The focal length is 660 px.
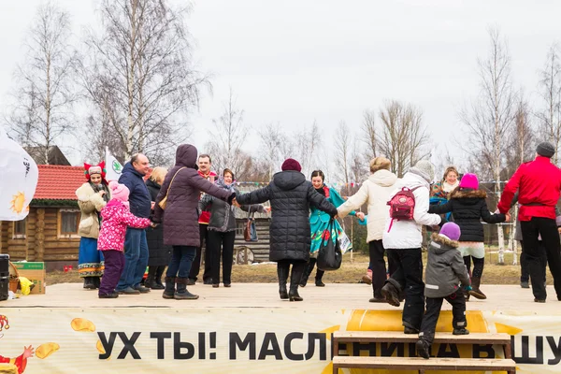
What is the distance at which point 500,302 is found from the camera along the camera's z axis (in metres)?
6.72

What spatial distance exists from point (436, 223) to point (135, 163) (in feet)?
11.6

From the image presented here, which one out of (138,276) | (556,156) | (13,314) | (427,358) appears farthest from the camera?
(556,156)

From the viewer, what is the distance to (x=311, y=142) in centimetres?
4406

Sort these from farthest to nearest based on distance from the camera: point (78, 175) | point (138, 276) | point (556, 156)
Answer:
1. point (556, 156)
2. point (78, 175)
3. point (138, 276)

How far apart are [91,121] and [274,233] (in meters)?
19.7

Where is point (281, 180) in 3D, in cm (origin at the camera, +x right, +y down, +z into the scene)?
(1, -6, 686)

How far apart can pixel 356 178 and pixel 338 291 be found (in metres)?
31.0

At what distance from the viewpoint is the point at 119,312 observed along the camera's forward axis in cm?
642

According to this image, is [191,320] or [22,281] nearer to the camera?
[191,320]

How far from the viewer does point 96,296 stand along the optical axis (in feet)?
24.2

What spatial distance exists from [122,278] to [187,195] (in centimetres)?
143

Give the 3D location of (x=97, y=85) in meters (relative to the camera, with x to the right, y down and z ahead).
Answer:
(-5.97, -3.31, 21.45)

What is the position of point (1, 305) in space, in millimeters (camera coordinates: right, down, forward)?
(-2823, 1196, 6641)

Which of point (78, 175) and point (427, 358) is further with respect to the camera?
point (78, 175)

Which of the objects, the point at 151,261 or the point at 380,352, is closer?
the point at 380,352

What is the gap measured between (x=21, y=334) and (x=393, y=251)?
12.2ft

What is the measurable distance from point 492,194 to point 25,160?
2067cm

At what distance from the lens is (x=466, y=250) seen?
727 centimetres

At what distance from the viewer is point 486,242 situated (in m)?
33.8

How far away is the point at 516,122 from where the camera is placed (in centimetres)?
2945

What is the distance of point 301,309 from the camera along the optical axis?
6250 mm

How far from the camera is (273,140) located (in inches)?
1731
